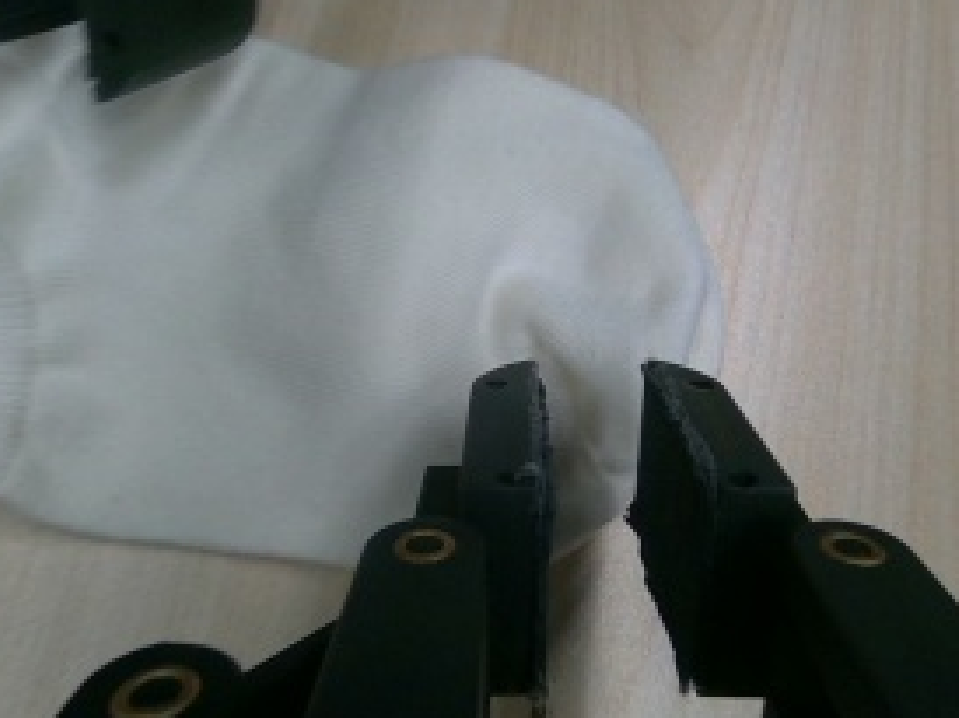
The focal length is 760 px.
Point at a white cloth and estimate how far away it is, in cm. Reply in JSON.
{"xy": [218, 267], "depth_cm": 12.3}
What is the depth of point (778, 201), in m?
0.143
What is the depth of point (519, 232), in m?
0.125
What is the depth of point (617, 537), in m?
0.123
